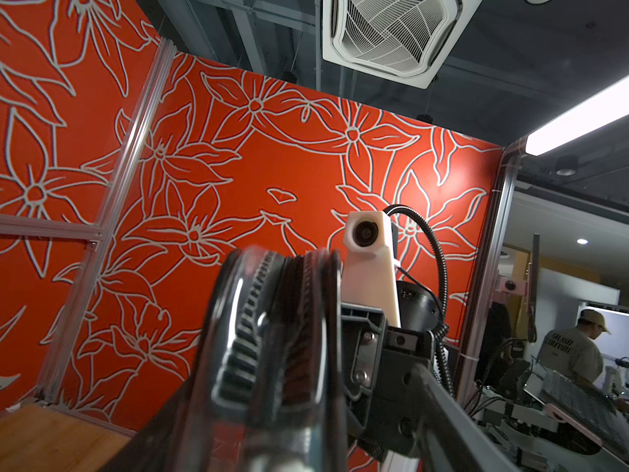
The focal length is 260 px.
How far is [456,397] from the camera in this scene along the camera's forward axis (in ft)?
2.170

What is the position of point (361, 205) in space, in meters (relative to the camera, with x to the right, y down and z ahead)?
(0.131, -0.081, 0.736)

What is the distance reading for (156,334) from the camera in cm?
73.0

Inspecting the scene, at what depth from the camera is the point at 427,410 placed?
0.273 ft

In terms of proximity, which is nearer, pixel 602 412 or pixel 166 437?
pixel 166 437

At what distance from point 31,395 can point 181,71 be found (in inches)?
35.26

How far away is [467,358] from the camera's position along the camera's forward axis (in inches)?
26.45

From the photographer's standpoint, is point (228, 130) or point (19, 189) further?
point (228, 130)

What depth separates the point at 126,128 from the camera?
73.1 cm

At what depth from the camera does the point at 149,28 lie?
71.5cm

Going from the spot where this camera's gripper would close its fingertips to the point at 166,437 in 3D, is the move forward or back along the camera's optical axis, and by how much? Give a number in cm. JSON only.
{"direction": "back", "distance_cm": 2.9}

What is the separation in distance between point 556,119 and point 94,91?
3.391 ft

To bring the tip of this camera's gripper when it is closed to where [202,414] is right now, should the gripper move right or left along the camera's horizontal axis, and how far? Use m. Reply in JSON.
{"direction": "left", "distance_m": 0.027}

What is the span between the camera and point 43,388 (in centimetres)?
69.2

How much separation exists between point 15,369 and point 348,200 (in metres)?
0.882

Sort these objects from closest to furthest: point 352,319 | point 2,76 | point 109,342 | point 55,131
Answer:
point 352,319 < point 2,76 < point 55,131 < point 109,342

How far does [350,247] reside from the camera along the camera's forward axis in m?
0.206

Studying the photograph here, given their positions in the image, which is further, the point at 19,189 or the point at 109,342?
the point at 109,342

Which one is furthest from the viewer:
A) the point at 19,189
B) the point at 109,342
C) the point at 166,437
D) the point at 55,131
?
the point at 109,342

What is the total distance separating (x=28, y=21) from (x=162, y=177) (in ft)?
1.194

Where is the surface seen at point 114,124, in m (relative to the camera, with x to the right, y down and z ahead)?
(-0.526, -0.276, 0.690)

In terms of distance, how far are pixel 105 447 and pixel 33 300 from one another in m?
0.351

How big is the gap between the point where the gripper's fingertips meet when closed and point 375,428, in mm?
81

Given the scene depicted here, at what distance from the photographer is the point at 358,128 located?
2.457ft

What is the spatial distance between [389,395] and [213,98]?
84.4cm

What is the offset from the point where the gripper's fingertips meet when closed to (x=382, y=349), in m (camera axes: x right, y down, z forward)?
(0.039, 0.013, 0.057)

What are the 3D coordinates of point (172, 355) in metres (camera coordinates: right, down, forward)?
(-0.384, 0.302, 0.726)
